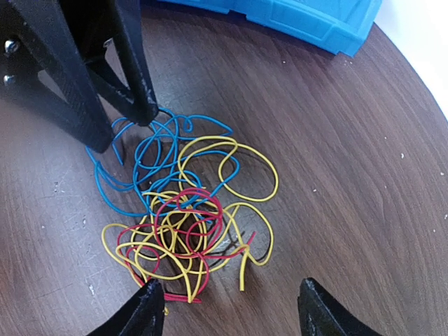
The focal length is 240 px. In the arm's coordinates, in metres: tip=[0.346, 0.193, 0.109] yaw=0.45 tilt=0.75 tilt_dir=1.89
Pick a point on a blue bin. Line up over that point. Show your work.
Blue bin: pixel (337, 26)
Going straight down, the gripper lands at: (217, 270)
Error right in the image ≈ 0.126 m
Error up in the image ≈ 0.231 m
Image right, in the arm's axes = (cos(yaw), sin(yaw)) = (cos(0.45), sin(0.45)) = (0.900, 0.435)
Image up, in the arm's axes = (-sin(yaw), cos(yaw)) = (-0.435, 0.900)
Move = error right · image right + error up · image up = 0.126 · (0.900, 0.435) + 0.231 · (-0.435, 0.900) = (0.013, 0.263) m
Goal = tip + move = (0.346, 0.193) + (0.013, 0.263) = (0.359, 0.456) m
Distance to move = √(0.013² + 0.263²) = 0.263 m
Lined up to begin with (within 0.02 m)? 0.263 ≥ 0.02, so no
